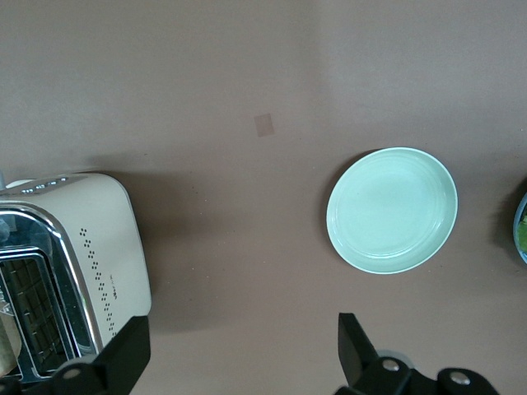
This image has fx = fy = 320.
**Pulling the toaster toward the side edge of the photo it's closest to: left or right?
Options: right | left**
left

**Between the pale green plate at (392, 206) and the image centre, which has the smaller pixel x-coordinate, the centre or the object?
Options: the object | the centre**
the centre

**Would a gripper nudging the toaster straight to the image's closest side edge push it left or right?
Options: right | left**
left

